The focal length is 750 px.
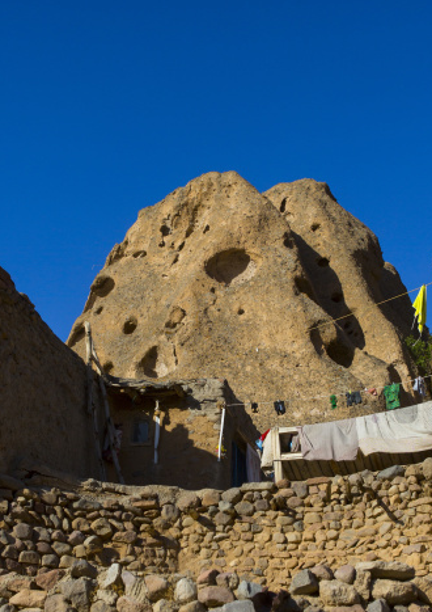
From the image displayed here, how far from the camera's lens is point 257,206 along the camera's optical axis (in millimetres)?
34716

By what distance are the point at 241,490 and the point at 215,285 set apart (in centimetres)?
2409

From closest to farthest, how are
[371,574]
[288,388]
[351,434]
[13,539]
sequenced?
1. [371,574]
2. [13,539]
3. [351,434]
4. [288,388]

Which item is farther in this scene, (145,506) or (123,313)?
(123,313)

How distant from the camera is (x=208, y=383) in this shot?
597 inches

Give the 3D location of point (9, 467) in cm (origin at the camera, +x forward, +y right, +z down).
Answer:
(923, -254, 199)

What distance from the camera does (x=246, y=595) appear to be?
372cm

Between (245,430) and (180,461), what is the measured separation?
7.92 feet

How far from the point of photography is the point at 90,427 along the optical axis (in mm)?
12682

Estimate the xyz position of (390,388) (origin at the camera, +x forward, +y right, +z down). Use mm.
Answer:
(19870, 4661, 2196)

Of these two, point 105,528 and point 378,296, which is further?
point 378,296

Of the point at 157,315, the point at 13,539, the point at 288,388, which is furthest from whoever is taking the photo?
the point at 157,315

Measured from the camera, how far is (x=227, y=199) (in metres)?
35.8

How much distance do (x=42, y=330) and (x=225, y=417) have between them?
508cm

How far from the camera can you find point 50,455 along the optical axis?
10.6 meters

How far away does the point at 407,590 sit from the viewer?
378 centimetres

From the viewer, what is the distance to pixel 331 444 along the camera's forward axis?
46.8 feet

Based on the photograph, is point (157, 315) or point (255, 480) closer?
point (255, 480)

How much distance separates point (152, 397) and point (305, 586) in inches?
440

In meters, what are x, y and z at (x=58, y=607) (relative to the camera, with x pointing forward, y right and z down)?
(3.88, -0.83, 1.58)

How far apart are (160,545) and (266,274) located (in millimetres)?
24115

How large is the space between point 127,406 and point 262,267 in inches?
754

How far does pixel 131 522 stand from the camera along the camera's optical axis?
31.1 ft
